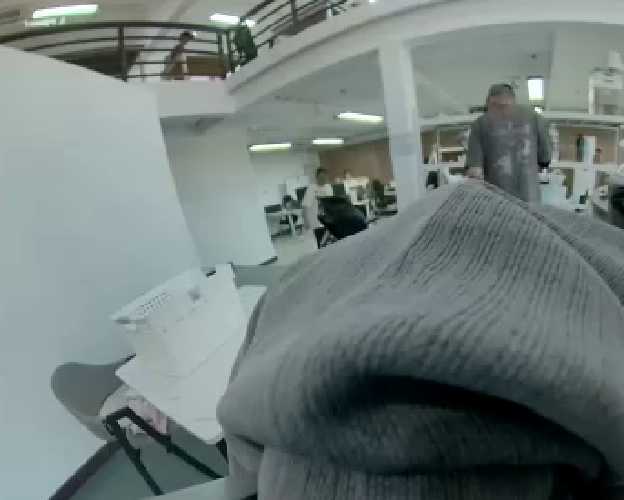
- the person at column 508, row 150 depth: 128 centimeters
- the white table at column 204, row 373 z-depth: 75 centimeters
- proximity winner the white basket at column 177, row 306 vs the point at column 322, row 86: The white basket at column 177, row 306
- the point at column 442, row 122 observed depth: 253 centimeters
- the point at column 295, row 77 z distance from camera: 330 centimeters
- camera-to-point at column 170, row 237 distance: 202 centimeters
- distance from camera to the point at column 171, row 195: 204 centimeters
